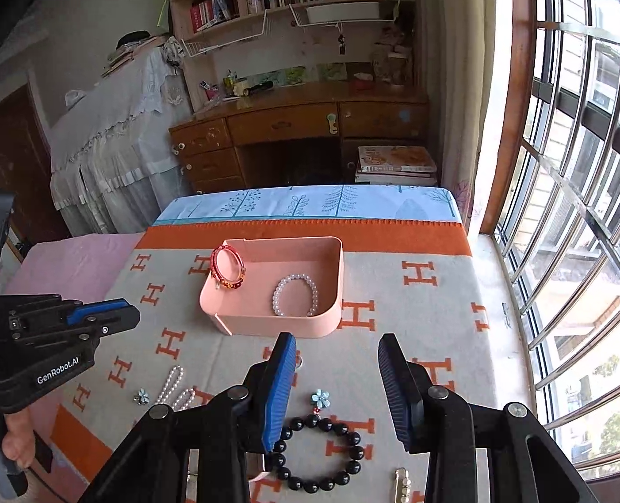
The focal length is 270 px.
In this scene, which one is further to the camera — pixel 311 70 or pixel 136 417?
pixel 311 70

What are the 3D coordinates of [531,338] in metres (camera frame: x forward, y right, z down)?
(0.537, 0.607, 0.228)

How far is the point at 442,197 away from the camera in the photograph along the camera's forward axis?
1.587ft

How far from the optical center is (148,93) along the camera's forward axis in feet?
3.516

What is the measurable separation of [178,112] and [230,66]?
0.437 metres

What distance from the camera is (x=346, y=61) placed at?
125.3 centimetres

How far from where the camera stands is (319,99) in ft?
3.211

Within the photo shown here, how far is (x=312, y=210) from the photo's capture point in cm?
50.2

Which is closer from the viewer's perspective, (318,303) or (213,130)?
(318,303)

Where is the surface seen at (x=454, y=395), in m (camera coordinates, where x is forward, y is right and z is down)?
(0.067, 0.044, 0.044)

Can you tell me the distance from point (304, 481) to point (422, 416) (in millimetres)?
219

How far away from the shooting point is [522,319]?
587mm

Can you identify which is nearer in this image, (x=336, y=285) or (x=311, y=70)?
(x=336, y=285)

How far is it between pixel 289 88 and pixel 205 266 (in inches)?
48.98

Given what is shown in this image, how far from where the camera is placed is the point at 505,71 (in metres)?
0.395

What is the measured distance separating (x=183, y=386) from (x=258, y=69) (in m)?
1.663

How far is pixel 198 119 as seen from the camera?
44.31 inches

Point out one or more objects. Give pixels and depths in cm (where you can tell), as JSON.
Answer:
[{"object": "gold pin", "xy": [402, 491], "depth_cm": 16.7}, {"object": "pink tray", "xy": [276, 323], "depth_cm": 30.0}, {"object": "black bead bracelet", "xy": [354, 438]}, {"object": "pearl necklace", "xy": [170, 387]}, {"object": "white pearl bracelet", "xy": [276, 299]}, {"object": "blue flower charm", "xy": [321, 398], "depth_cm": 25.0}]
